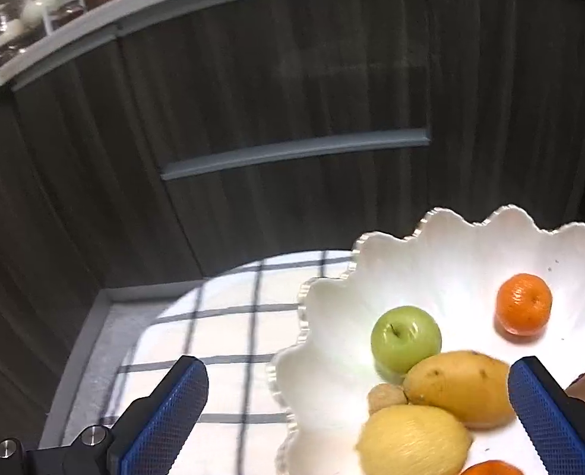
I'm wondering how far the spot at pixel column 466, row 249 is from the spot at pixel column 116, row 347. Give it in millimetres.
The vector from the spot at pixel column 116, row 347 to the spot at pixel column 466, row 249 has a length of 1028 millimetres.
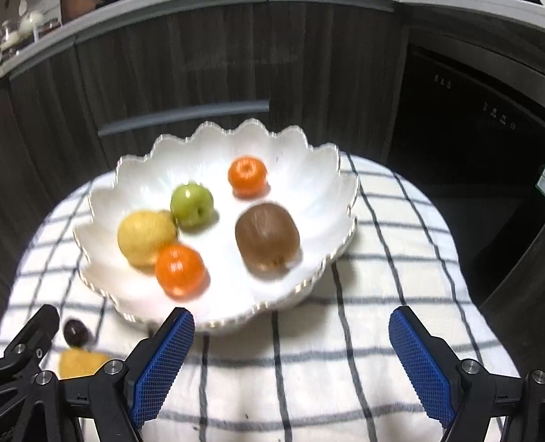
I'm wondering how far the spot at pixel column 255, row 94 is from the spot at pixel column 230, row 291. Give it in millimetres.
The vector from the spot at pixel column 230, row 291 to the spot at pixel column 255, row 94 has a length of 682 millimetres.
